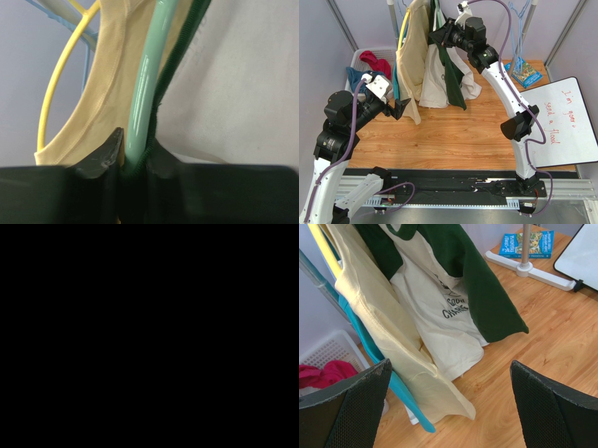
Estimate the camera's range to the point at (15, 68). approximately 20.7in
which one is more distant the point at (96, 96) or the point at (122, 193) the point at (96, 96)
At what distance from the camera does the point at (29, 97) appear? approximately 22.1in
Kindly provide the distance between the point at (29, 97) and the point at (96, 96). approximately 18.3in
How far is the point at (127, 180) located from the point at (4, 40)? approximately 23.1in
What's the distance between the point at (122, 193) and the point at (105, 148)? approximately 1.0in
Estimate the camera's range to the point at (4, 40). approximately 19.6in
